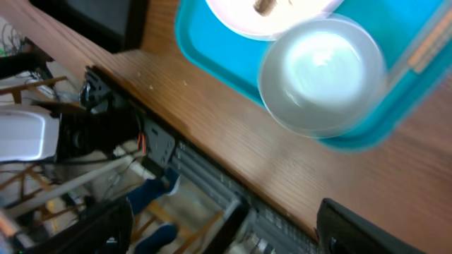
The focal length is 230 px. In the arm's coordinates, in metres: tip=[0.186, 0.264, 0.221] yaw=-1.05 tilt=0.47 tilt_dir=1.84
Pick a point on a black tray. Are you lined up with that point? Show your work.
Black tray: pixel (107, 20)
Going straight down, the gripper lands at: (304, 105)
Offset right in the image ≈ -0.352 m
Offset up in the image ≈ 0.116 m
Image right, in the arm's axes = (cos(yaw), sin(yaw)) = (cos(-1.05), sin(-1.05)) = (0.498, -0.867)
Image up, in the arm's axes = (-sin(yaw), cos(yaw)) = (0.867, 0.498)
Move = offset right * image right + offset up * image up = -0.352 * (0.498, -0.867) + 0.116 * (0.867, 0.498) = (-0.075, 0.363) m
Goal = tip + move = (0.186, 0.264) + (-0.075, 0.363) = (0.111, 0.627) m
Length of the move = sqrt((-0.075)^2 + 0.363^2) = 0.371 m
Lined up (within 0.02 m)? 0.371 >= 0.02, so no
